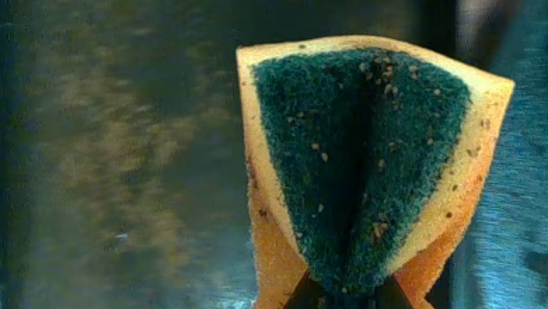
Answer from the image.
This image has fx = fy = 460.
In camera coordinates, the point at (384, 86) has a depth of 8.6 centimetres.
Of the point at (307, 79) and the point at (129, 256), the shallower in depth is the point at (307, 79).
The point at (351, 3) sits 18.7 centimetres from the camera.
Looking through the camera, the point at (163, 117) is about 19.7 centimetres away.
